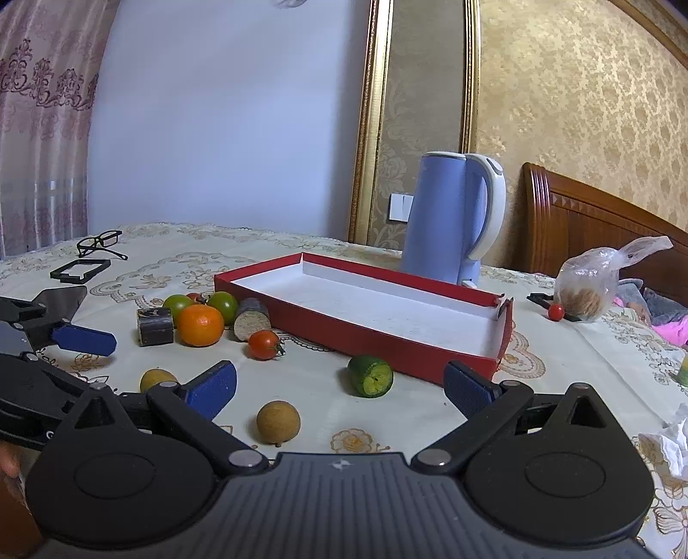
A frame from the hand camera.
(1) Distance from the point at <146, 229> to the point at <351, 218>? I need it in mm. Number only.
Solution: 651
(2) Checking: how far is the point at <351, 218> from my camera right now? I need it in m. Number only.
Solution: 1.056
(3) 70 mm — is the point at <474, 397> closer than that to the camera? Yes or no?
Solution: no
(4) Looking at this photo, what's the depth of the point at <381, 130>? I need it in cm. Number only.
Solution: 98.6
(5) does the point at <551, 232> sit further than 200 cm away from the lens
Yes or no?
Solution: no
